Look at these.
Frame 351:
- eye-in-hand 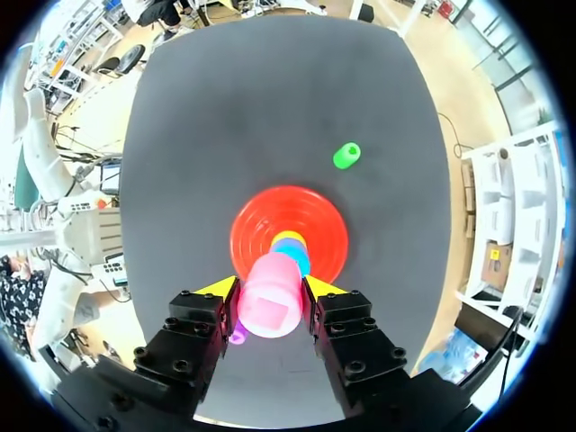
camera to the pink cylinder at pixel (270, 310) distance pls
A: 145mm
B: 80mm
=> B
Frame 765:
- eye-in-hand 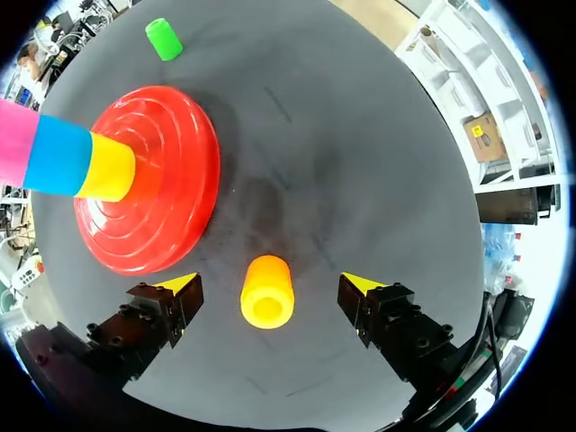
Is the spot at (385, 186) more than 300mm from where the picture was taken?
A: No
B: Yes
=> A
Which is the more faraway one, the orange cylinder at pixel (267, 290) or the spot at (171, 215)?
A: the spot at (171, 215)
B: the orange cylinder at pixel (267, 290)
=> A
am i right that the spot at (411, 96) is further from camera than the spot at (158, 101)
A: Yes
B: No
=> A
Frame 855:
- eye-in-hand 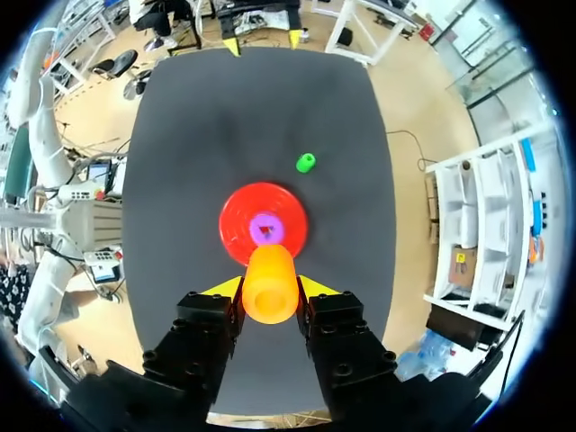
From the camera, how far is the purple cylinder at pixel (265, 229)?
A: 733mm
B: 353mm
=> B
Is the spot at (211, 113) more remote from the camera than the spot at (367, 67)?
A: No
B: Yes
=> A
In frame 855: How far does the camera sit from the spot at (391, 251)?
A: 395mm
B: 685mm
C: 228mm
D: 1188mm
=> A
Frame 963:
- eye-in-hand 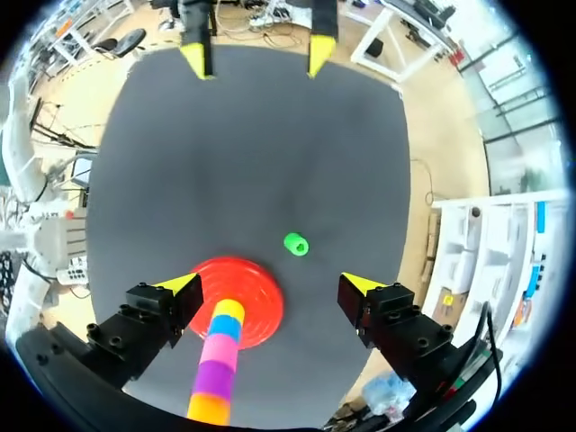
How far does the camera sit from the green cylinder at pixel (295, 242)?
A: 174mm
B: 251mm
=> B
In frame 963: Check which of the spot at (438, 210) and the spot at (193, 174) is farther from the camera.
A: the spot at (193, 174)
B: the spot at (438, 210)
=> B
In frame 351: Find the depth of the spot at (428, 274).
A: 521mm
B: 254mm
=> B
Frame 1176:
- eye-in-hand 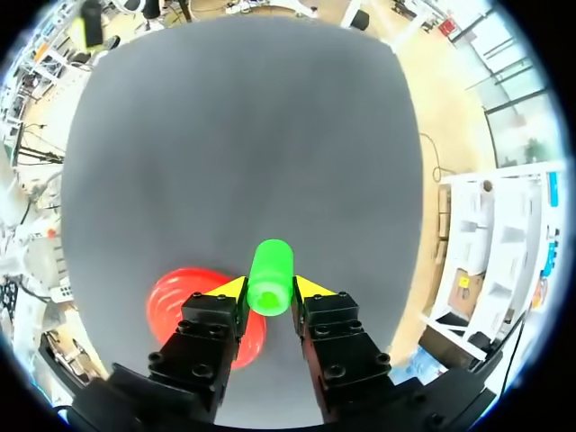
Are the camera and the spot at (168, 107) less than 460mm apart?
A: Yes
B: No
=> A
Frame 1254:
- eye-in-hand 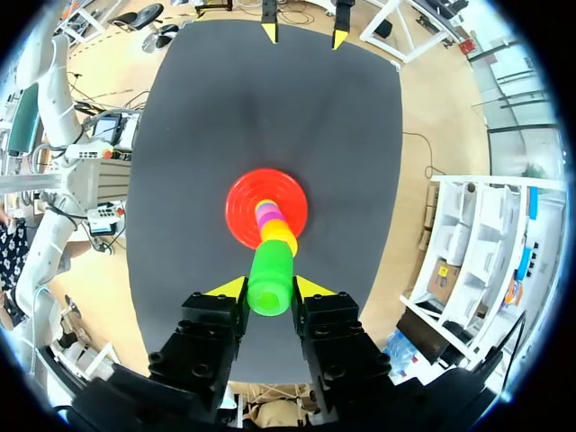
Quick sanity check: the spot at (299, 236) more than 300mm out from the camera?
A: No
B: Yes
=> B
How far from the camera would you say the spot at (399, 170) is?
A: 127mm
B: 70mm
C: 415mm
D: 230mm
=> C
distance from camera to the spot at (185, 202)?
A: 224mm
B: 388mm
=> B
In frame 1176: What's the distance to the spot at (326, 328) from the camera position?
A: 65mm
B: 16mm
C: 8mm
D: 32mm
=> A
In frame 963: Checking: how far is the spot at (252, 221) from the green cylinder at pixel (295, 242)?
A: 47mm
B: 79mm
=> B
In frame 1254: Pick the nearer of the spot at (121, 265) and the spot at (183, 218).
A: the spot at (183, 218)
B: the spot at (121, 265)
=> A
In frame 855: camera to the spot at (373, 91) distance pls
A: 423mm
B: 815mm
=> A
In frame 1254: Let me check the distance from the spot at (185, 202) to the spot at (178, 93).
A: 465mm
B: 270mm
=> B
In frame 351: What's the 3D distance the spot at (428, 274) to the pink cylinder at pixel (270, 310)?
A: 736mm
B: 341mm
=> B
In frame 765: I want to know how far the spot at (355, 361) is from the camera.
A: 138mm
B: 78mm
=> A
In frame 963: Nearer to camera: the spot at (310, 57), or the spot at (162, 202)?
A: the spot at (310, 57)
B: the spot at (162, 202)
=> A
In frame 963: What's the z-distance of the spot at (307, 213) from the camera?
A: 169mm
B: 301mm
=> B
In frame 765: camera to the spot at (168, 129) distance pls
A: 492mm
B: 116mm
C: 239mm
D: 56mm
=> B
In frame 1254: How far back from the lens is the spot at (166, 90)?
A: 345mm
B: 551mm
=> A
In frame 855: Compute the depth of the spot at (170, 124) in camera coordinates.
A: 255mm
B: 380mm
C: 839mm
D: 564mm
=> B
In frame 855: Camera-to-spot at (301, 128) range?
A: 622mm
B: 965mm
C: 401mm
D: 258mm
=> C
